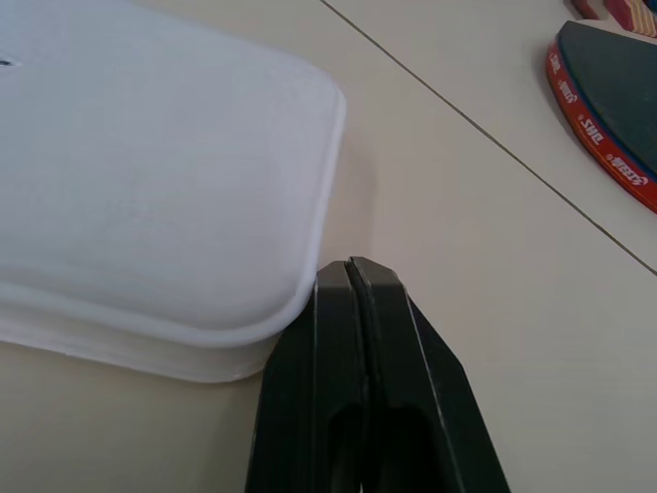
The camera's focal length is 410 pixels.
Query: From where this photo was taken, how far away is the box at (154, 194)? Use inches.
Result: ~3.1 in.
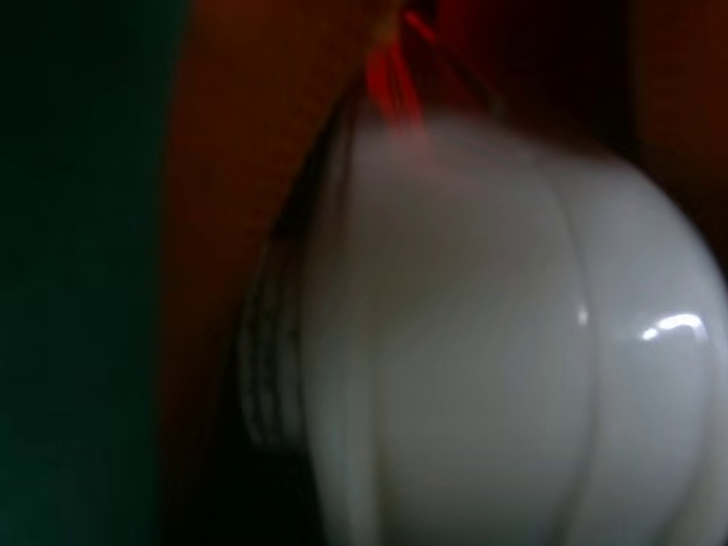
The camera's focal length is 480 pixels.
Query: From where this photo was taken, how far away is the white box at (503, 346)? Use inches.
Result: ~2.8 in.
